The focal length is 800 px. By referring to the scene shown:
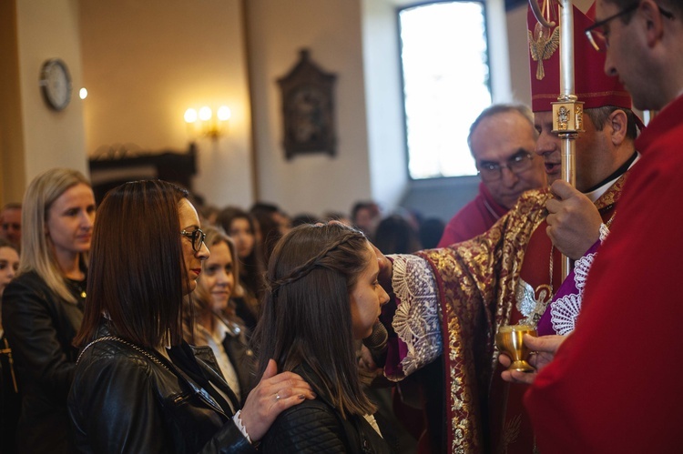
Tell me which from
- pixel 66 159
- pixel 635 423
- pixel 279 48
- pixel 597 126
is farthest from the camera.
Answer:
pixel 279 48

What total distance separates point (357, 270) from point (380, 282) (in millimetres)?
517

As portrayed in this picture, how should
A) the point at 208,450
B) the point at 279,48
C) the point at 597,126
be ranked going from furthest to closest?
the point at 279,48 > the point at 597,126 > the point at 208,450

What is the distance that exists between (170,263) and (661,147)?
1287 millimetres

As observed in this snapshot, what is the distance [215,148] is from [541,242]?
9321mm

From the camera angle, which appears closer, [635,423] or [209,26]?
[635,423]

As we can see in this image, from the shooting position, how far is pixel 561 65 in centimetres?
216

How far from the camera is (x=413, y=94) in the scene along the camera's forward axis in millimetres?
11781

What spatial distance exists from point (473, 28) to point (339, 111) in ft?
7.56

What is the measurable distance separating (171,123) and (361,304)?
1023 cm

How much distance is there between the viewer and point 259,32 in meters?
11.5

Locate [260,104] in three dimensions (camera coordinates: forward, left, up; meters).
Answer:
(11.49, 1.15, 1.76)

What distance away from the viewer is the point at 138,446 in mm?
1907

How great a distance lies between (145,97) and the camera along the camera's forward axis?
11.9 m

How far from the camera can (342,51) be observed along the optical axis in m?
11.1

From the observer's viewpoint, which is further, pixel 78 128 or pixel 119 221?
pixel 78 128

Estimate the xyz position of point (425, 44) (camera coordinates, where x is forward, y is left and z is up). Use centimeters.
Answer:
(1170, -123, 267)

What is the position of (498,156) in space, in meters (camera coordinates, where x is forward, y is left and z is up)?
(3.32, -0.65, 0.29)

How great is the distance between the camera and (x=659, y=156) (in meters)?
1.33

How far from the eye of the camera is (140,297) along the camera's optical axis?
82.2 inches

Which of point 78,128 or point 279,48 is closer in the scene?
point 78,128

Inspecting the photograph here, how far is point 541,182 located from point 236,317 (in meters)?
1.58

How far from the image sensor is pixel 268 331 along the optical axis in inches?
79.3
